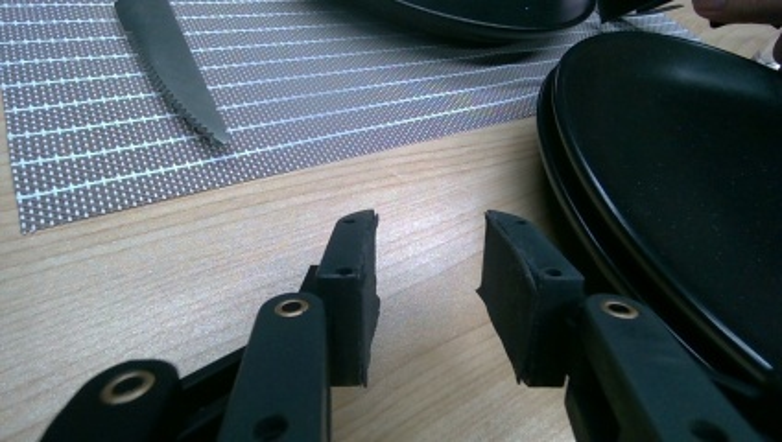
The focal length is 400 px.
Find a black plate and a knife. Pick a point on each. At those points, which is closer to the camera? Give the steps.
Black plate: pixel (661, 107), depth ≈ 19.3 cm
Knife: pixel (148, 19), depth ≈ 16.4 cm
Depths: 16.4 < 19.3
Closer: knife
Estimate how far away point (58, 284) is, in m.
0.10
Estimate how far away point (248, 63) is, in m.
0.17
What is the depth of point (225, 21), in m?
0.18
